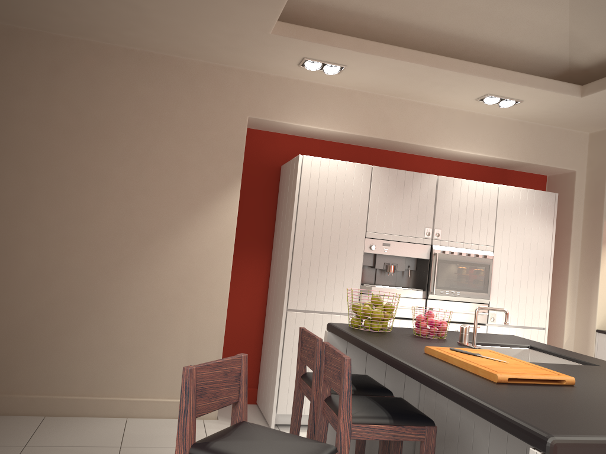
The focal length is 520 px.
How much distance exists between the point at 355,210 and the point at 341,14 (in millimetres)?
1565

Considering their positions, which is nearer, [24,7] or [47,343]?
[24,7]

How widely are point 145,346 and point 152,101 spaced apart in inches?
79.7

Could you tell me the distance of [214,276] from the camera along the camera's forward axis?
14.6 ft

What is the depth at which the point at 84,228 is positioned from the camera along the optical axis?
4.20m

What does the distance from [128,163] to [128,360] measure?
5.27 ft

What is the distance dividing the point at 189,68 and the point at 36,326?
7.93ft

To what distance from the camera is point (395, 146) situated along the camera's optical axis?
514 cm

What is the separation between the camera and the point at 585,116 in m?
4.93

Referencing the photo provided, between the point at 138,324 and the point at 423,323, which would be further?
the point at 138,324

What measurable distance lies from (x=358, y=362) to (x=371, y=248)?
1.31 metres

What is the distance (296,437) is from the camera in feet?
6.39

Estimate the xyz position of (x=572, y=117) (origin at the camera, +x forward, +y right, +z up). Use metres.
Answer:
(5.01, 2.58, 1.01)

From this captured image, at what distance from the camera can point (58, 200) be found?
13.7 ft

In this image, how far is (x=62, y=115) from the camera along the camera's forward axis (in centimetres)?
419

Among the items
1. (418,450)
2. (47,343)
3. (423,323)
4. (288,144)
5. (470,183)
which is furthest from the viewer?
(288,144)

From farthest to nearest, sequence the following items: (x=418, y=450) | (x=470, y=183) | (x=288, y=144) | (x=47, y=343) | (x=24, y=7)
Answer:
1. (x=288, y=144)
2. (x=470, y=183)
3. (x=47, y=343)
4. (x=24, y=7)
5. (x=418, y=450)

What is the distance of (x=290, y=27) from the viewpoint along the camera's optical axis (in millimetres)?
3810

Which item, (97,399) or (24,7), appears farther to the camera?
(97,399)

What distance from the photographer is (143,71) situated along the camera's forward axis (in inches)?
171

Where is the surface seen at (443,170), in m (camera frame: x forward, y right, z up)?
(5.51, 1.47, 0.56)

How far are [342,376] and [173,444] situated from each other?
204 cm

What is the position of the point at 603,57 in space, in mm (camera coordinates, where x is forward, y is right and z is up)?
(4241, 2432, 1345)
